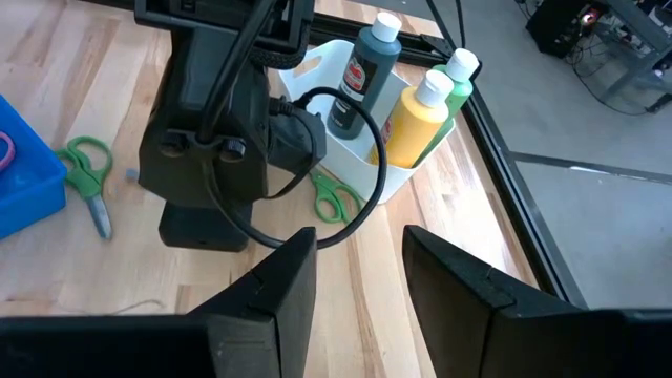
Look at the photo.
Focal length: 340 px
checking depth order, the spot at column 599, row 132 or the spot at column 252, row 180 nearer the camera?
Answer:
The spot at column 252, row 180
checking depth order, the spot at column 634, row 300 or the spot at column 618, row 172 nearer the camera?
Answer:
The spot at column 634, row 300
checking depth order, the spot at column 457, row 75 or the spot at column 411, row 78 nearer the camera?
Answer:
The spot at column 457, row 75
